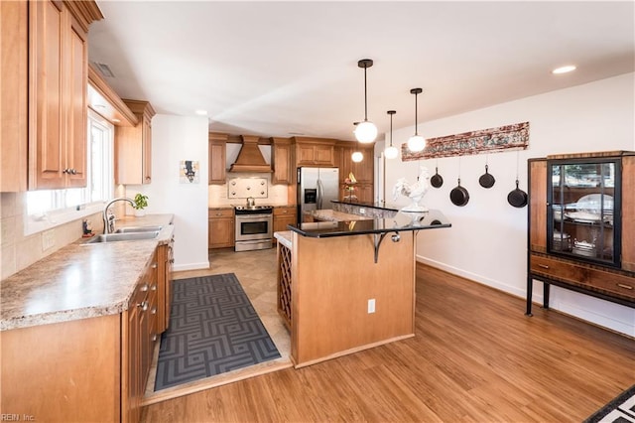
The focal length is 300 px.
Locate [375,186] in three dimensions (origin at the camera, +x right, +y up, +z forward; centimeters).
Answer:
(153, 67, 787)

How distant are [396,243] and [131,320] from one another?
204cm

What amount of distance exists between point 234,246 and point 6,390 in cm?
516

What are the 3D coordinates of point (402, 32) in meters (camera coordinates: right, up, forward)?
(0.59, 1.24, 2.06)

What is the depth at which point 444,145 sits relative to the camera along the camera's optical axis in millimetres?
4750

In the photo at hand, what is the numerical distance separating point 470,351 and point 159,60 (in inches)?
143

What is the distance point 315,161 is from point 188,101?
3.42 meters

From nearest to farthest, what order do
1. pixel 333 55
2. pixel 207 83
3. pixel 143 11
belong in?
pixel 143 11
pixel 333 55
pixel 207 83

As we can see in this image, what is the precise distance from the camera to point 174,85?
126 inches

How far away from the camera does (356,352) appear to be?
252cm

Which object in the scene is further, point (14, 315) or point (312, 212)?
point (312, 212)

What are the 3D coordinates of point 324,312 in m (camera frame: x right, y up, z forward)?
(0.06, -0.81, 2.41)

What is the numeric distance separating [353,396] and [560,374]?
1573 mm

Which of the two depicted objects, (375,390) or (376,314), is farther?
(376,314)

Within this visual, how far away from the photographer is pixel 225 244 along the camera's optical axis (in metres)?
6.27

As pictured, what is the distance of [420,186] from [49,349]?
319 centimetres

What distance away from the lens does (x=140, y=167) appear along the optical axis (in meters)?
3.88

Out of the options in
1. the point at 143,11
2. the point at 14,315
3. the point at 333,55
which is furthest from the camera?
the point at 333,55

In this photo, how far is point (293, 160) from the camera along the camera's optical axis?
681cm

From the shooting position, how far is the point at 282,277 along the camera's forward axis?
9.85 feet

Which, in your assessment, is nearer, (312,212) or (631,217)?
(631,217)

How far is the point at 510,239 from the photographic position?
12.7ft

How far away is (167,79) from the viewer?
3.02 metres
